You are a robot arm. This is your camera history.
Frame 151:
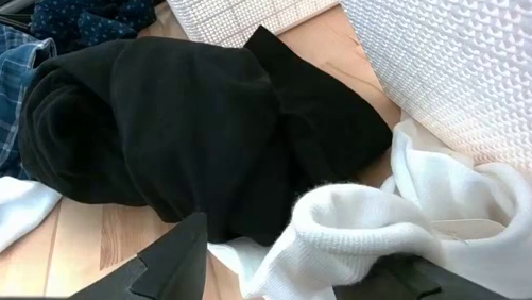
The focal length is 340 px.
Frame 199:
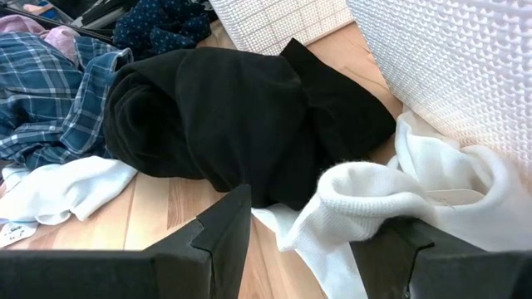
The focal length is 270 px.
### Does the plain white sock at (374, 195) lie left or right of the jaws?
Right.

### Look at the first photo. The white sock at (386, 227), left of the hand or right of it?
Right.

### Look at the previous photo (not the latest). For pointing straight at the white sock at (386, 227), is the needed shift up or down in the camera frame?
Up.

